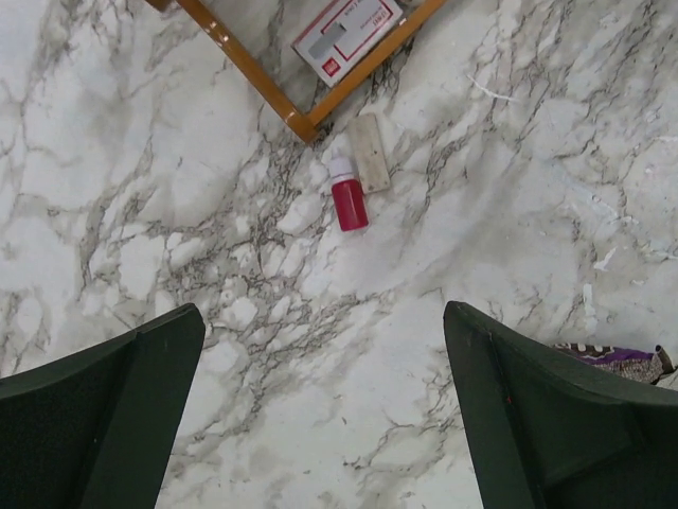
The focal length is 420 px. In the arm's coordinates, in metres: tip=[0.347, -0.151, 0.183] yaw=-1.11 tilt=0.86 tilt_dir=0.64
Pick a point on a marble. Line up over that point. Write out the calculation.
Marble: at (159, 191)
Where the gripper would land: (377, 278)
Gap right in the image ≈ -0.176 m
Gap up in the image ≈ 0.070 m
Image right, in the arm's axes = (cos(yaw), sin(yaw)) = (cos(-1.11), sin(-1.11)) = (0.445, -0.896)
Image up, in the arm's axes = (-sin(yaw), cos(yaw)) = (0.896, 0.445)
Move = gap right × image right + gap up × image up = -0.176 × (0.445, -0.896) + 0.070 × (0.896, 0.445) = (-0.016, 0.189) m
Goal = tip + move = (0.347, -0.151) + (-0.016, 0.189) = (0.331, 0.038) m
Distance to move = √((-0.016)² + 0.189²) = 0.190 m
Lined up already (within 0.02 m)? 0.190 ≥ 0.02, so no
